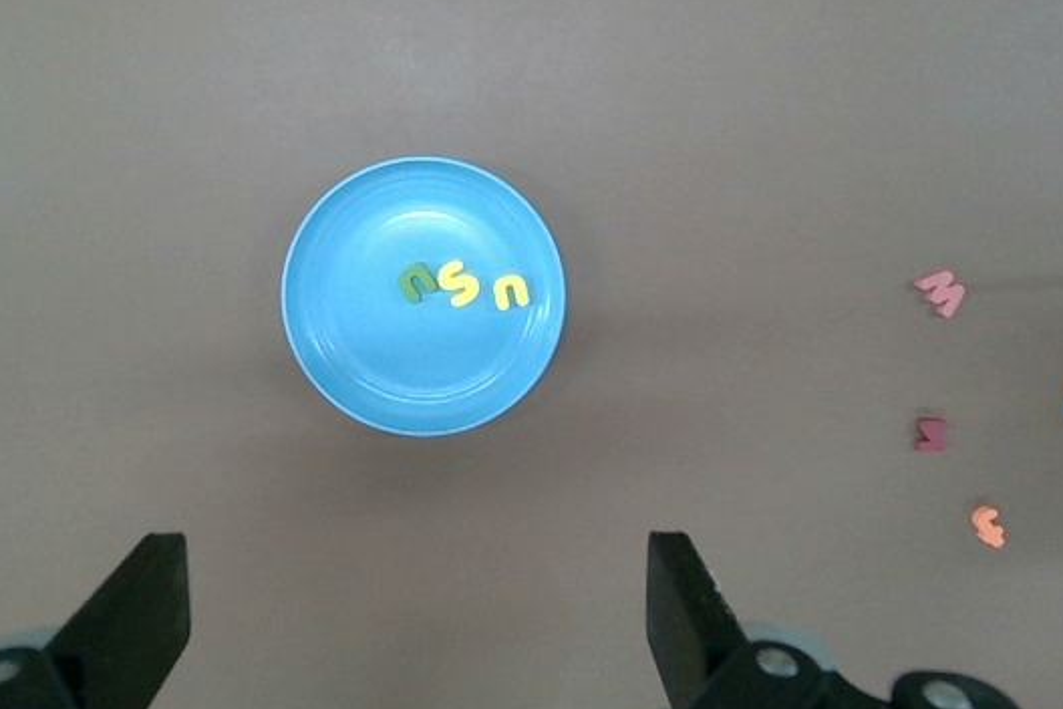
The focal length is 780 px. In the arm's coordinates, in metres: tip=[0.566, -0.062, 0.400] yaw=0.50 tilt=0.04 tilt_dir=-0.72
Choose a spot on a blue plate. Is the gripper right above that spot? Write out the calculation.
Blue plate: at (425, 280)
Going straight down, the gripper lands at: (447, 271)
Offset right in the image ≈ -0.016 m
Offset up in the image ≈ -0.006 m
Image right, in the arm's axes = (cos(yaw), sin(yaw)) = (cos(0.50), sin(0.50)) = (0.878, 0.479)
Image up, in the arm's axes = (-sin(yaw), cos(yaw)) = (-0.479, 0.878)
Move = offset right * image right + offset up * image up = -0.016 * (0.878, 0.479) + (-0.006) * (-0.479, 0.878) = (-0.011, -0.013) m
New position = tip + move = (0.566, -0.062) + (-0.011, -0.013) = (0.555, -0.075) m
Length of the move = sqrt((-0.011)^2 + (-0.013)^2) = 0.017 m
Lined up (within 0.02 m)? 0.017 < 0.02, so yes
